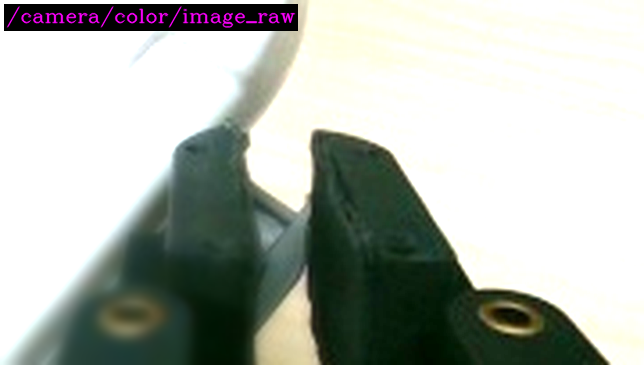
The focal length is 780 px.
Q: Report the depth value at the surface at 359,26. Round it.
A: approx. 10 inches
